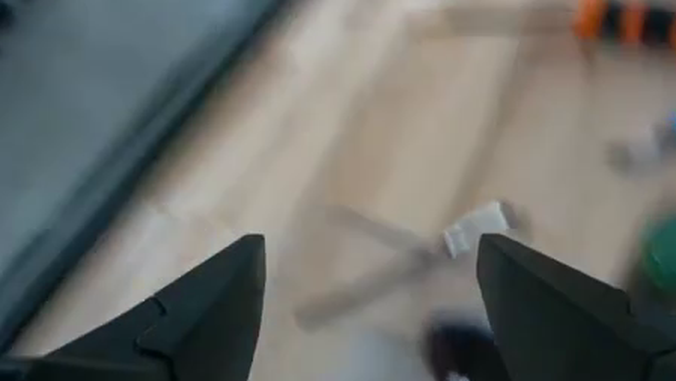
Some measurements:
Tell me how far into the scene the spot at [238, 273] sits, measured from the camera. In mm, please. around 85 millimeters
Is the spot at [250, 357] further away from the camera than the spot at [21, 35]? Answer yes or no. no
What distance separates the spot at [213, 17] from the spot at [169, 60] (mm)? around 275 millimeters
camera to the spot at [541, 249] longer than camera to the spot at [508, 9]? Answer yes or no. no
